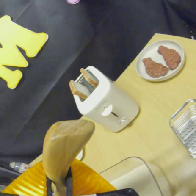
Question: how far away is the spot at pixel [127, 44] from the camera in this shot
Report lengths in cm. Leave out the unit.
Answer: 66.0

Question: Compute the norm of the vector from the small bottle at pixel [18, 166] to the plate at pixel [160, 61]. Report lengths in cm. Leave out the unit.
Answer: 77.6

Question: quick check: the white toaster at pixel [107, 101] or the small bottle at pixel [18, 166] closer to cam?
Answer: white toaster

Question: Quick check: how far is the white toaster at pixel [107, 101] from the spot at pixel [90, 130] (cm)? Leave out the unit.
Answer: 27.2

